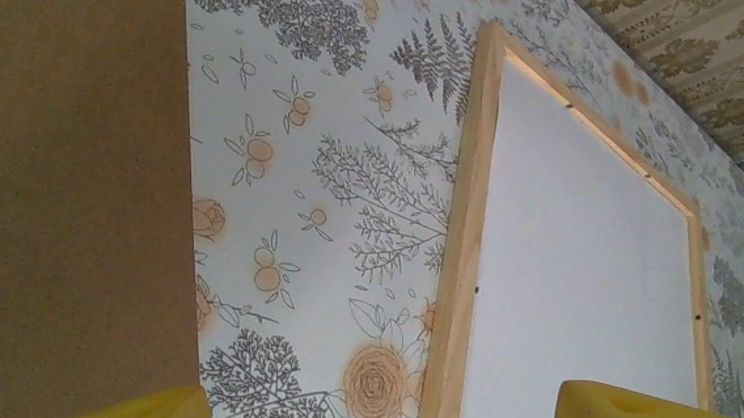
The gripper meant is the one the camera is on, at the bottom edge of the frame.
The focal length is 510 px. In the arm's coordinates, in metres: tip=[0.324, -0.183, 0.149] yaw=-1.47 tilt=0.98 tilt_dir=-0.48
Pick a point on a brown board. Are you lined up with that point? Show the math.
Brown board: at (68, 165)
Spot straight below the gripper: (160, 397)
Gap right in the picture ≈ -0.044 m
Gap up in the picture ≈ 0.082 m
Picture right, in the arm's axes = (cos(yaw), sin(yaw)) = (cos(-1.47), sin(-1.47)) = (0.101, -0.995)
Picture up, in the arm's axes = (-sin(yaw), cos(yaw)) = (0.995, 0.101)
Move = gap right × picture right + gap up × picture up = -0.044 × (0.101, -0.995) + 0.082 × (0.995, 0.101) = (0.077, 0.052) m
Goal = tip + move = (0.324, -0.183) + (0.077, 0.052) = (0.401, -0.131) m
Distance to move = √(0.077² + 0.052²) = 0.093 m
Lined up (within 0.02 m)? 0.093 ≥ 0.02, so no
